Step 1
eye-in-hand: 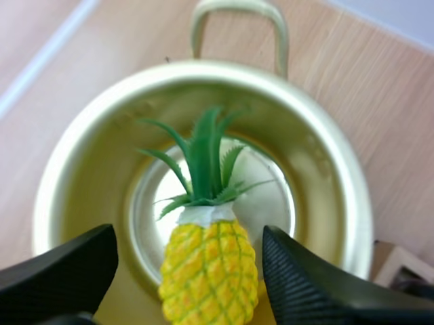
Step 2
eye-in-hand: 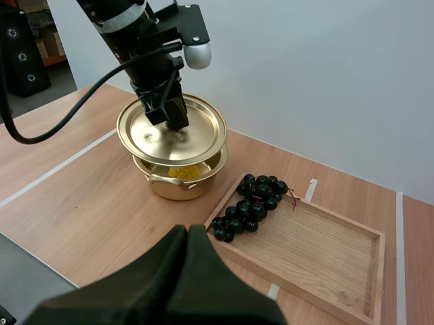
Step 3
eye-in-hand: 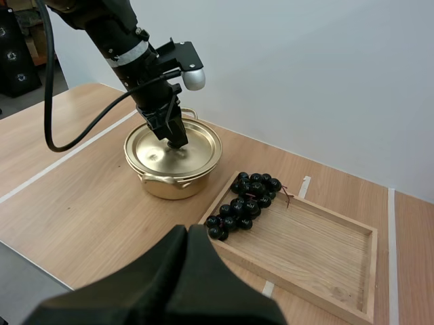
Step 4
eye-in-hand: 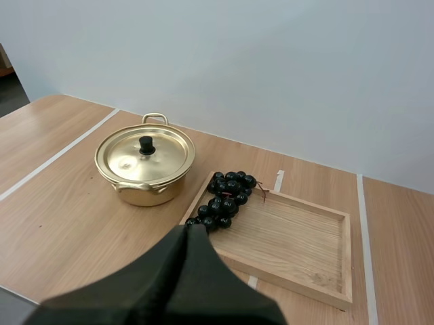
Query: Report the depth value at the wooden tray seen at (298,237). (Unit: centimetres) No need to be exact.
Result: 43 cm
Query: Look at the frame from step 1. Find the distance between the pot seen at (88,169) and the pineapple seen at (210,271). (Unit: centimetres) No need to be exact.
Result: 9 cm
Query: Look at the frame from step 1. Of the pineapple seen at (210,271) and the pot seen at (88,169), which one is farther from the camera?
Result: the pot
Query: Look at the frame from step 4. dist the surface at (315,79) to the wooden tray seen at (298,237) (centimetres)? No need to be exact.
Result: 29 cm
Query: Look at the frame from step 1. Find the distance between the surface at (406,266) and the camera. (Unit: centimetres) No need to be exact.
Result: 16 cm
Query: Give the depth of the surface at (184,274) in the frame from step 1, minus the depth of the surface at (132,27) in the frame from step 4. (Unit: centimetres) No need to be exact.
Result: -42 cm
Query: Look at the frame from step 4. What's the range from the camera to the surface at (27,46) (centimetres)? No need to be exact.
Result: 67 cm
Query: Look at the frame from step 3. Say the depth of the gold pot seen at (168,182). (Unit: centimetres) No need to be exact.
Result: 38 cm
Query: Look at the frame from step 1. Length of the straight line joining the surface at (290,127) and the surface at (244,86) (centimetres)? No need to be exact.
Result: 4 cm
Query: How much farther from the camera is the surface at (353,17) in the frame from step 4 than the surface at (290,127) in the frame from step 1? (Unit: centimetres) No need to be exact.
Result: 25 cm
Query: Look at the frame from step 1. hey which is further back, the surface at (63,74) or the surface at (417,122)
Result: the surface at (63,74)
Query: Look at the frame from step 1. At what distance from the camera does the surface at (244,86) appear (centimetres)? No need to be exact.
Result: 14 cm
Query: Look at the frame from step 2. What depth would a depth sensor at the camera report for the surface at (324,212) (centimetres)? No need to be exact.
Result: 45 cm
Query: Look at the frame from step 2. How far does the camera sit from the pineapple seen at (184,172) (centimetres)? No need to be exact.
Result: 43 cm
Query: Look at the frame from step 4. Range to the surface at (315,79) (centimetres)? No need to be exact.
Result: 48 cm
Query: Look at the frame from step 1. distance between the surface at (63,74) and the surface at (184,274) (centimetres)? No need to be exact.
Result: 23 cm
